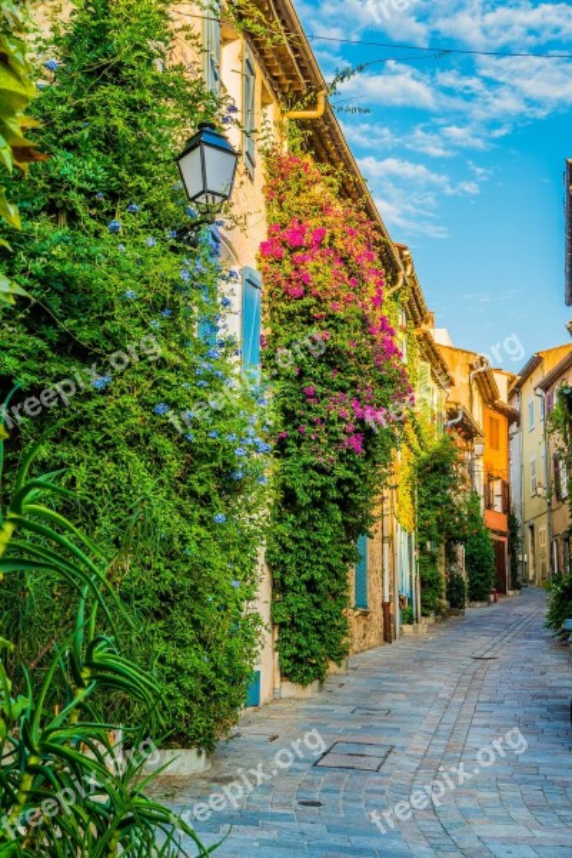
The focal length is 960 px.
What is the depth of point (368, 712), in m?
9.844
